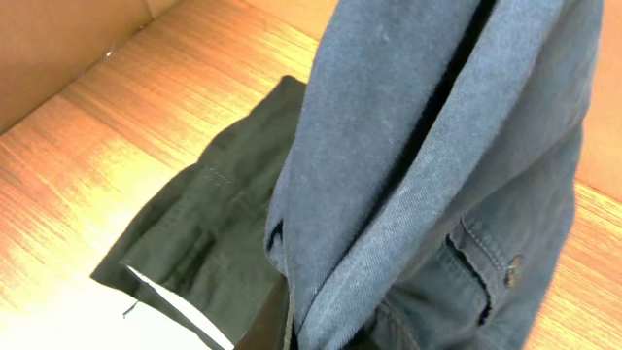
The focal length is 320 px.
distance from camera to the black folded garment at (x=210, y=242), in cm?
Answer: Looks like 26.6 cm.
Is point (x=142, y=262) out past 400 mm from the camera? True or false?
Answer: False
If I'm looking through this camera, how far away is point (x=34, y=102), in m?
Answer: Point (x=34, y=102) sits about 0.392 m away.
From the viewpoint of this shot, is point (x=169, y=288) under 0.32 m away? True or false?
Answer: True
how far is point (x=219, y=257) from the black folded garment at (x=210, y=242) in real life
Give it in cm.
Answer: It's about 1.5 cm.
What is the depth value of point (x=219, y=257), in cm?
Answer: Maybe 26.7 cm.
